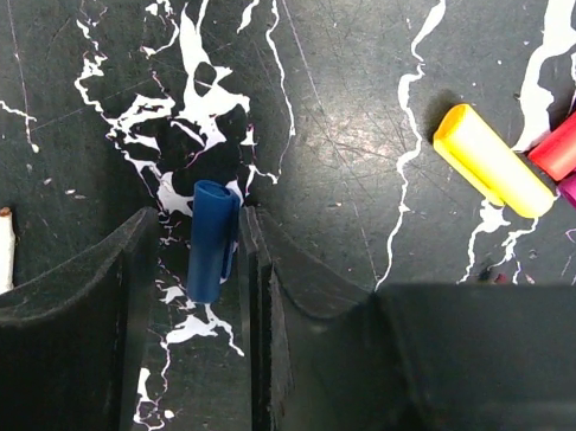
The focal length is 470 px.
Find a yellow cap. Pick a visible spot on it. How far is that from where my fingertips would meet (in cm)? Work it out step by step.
Where the fingertips would meet: at (197, 216), depth ≈ 14.9 cm
Yellow cap: at (465, 141), depth ≈ 12.9 cm
Forward = object depth − fingertip depth = 12.9 − 14.9 = -2.0 cm
Right of the fingertips ≈ 7.6 cm
Down from the fingertips ≈ -2.3 cm
Straight-line distance = √(forward² + right² + down²) = √((-2.0)² + 7.6² + (-2.3)²) = 8.2 cm
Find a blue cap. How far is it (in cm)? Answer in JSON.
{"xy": [215, 204], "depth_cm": 14.1}
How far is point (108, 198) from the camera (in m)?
0.151
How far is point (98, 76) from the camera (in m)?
0.137
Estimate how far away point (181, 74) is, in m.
0.135
